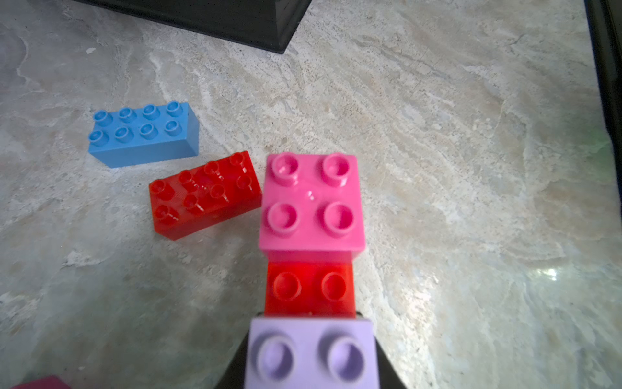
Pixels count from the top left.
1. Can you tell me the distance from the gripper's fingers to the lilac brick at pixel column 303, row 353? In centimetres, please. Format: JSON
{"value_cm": 4.6}
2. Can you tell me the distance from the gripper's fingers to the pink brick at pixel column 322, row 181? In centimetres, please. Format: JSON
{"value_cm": 6.1}
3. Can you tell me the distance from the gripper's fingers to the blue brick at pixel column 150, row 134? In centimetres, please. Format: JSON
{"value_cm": 14.4}
